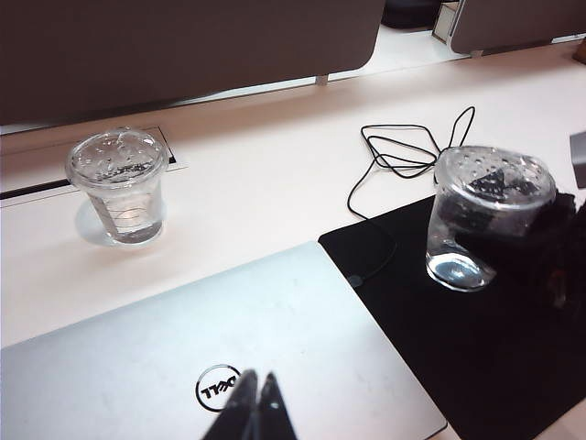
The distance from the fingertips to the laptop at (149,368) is 12.2 inches.
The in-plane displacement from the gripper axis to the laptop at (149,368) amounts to 4.9 inches to the left and 8.3 inches down.
